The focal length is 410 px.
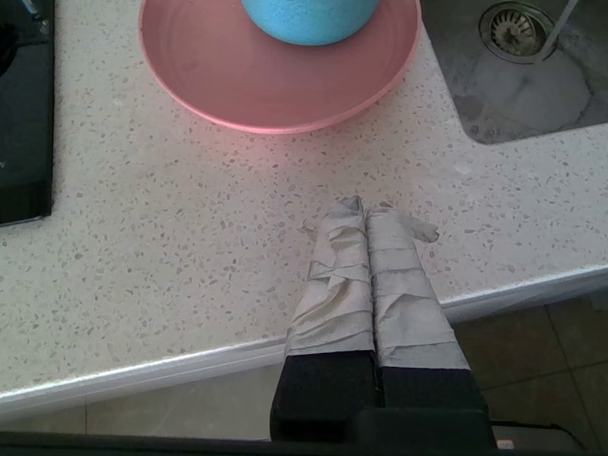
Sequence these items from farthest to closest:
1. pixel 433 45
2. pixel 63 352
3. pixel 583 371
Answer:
1. pixel 583 371
2. pixel 433 45
3. pixel 63 352

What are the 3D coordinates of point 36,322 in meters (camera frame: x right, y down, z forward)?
(-0.162, 0.057, 0.253)

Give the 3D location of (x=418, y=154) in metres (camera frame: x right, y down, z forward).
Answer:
(0.078, -0.050, 0.278)

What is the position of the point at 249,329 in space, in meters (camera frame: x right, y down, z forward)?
(-0.032, 0.060, 0.245)

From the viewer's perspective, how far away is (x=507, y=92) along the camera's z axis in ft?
0.970

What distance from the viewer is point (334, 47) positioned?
0.989 ft

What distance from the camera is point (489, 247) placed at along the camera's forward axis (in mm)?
256

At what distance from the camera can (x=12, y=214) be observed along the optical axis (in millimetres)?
274

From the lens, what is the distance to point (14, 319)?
254 millimetres

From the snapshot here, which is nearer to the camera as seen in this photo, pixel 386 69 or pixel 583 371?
pixel 386 69

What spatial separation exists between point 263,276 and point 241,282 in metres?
0.014

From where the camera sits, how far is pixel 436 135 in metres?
0.283

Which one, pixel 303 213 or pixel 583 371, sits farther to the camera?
pixel 583 371

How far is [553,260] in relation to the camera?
25.2 centimetres

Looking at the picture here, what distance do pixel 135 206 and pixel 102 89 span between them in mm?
97

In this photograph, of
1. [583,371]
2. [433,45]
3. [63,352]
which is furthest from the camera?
[583,371]

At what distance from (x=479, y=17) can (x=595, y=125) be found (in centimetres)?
12.1

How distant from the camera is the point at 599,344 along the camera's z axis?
85.0cm

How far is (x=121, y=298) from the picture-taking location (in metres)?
0.255

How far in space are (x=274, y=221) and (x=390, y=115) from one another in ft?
0.368

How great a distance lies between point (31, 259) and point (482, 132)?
12.23 inches

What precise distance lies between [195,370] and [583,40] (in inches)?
14.80

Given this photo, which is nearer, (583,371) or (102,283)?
(102,283)
